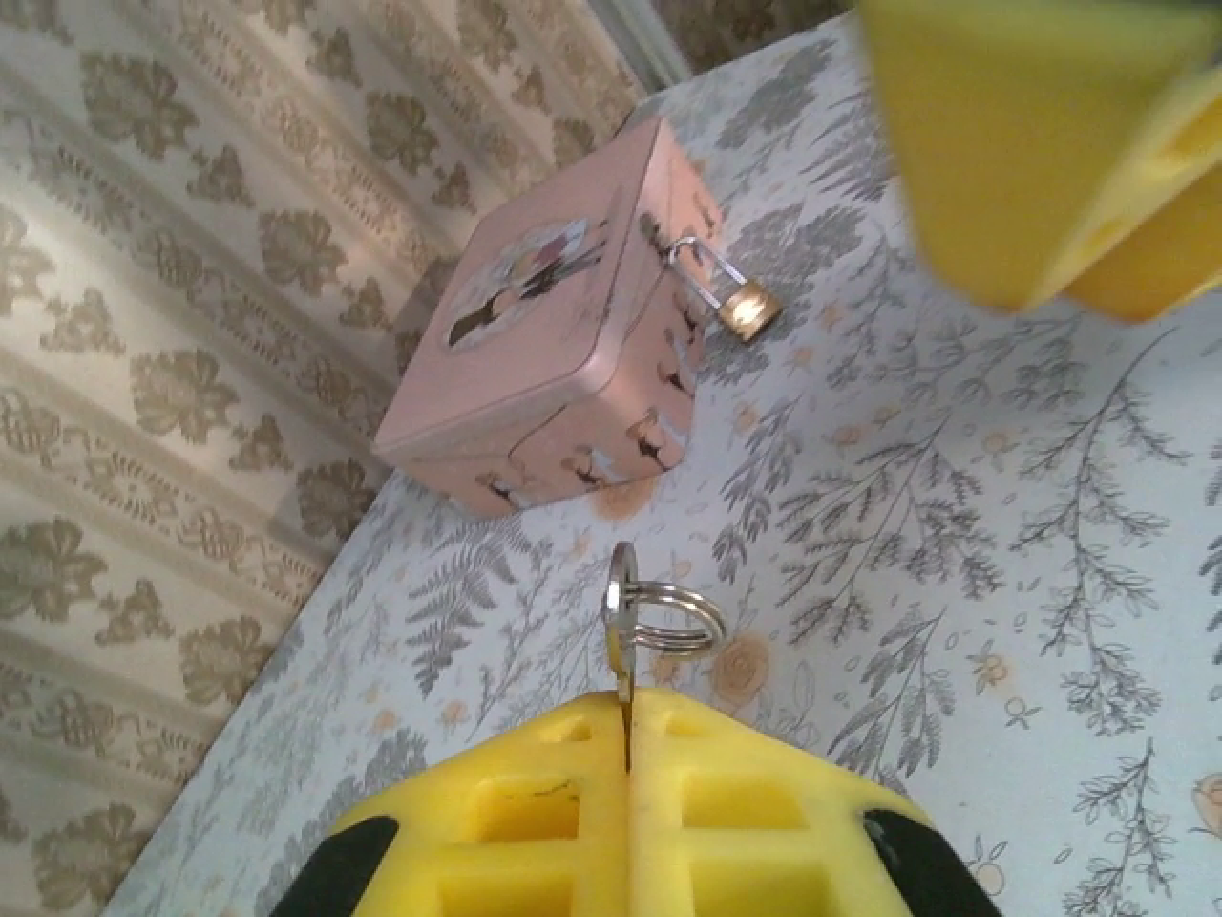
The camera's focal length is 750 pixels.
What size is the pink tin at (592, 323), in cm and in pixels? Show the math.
Real size ≈ 26.7 cm
Endpoints: (471, 507), (692, 172)
Apparent size = sqrt((692 - 471)^2 + (507 - 172)^2) = 401 px
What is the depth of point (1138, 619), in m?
0.23
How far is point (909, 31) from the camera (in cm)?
6.8
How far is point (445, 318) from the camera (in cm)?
50.5
